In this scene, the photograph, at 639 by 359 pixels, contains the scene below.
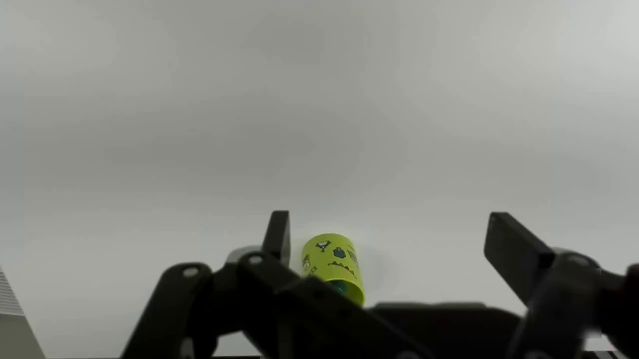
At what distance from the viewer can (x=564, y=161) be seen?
51.9 centimetres

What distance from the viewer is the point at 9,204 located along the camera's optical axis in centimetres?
48.9

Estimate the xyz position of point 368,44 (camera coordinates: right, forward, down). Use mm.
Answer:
(53, 417, -156)

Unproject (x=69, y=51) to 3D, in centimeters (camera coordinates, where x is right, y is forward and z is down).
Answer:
(-27.3, 39.8, -14.1)

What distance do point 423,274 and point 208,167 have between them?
38.9cm

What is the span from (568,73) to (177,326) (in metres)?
0.526

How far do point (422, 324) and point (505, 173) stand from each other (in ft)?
1.623

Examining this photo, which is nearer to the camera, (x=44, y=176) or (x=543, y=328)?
(x=543, y=328)

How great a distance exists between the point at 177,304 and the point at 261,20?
14.42 inches

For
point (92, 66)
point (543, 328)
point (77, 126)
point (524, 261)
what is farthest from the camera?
point (77, 126)

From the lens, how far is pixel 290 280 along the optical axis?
101 millimetres

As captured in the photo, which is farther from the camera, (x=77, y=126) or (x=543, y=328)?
(x=77, y=126)

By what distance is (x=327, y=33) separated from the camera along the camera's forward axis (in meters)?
0.407

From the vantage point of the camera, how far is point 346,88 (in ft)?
1.446

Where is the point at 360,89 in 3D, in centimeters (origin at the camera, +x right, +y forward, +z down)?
(4.7, 44.3, -11.1)

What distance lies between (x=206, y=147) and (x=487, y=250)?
38.2cm

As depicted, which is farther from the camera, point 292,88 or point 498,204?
point 498,204

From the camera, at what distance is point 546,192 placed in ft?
1.788

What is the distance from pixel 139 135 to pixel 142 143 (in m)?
0.012

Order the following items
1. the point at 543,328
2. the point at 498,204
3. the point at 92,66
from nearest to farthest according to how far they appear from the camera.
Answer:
the point at 543,328
the point at 92,66
the point at 498,204

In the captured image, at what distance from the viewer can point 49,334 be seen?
0.623m

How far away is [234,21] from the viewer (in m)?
0.395

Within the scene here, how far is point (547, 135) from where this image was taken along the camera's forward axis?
49.6cm
